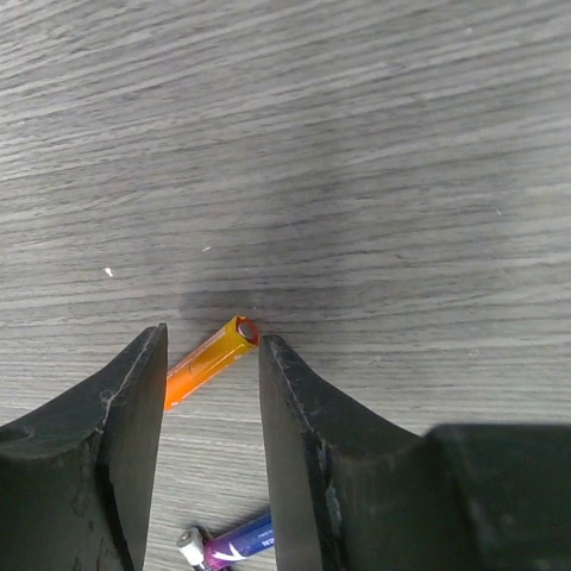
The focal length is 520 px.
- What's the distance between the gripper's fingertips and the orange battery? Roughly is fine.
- Measured from the fingertips, the orange battery is 7mm away.
